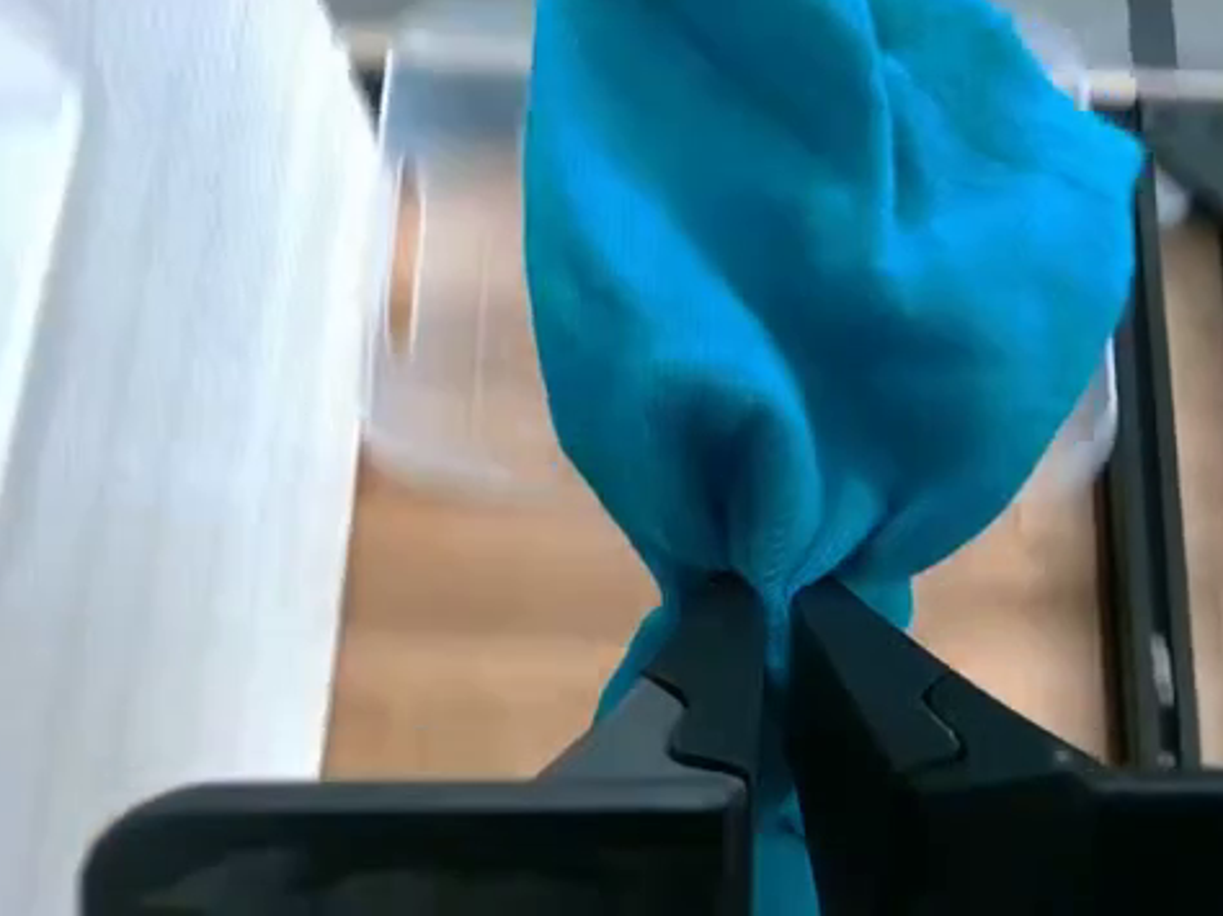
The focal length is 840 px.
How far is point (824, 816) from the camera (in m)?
0.08
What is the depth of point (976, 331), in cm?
10.6
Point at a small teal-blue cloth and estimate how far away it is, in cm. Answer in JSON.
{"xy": [816, 274], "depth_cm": 10.7}
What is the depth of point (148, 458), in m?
0.17
